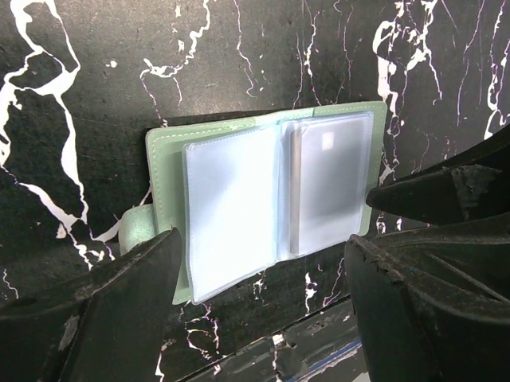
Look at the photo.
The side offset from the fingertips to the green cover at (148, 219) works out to 59 mm to the left.
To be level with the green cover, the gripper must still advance 23 mm.
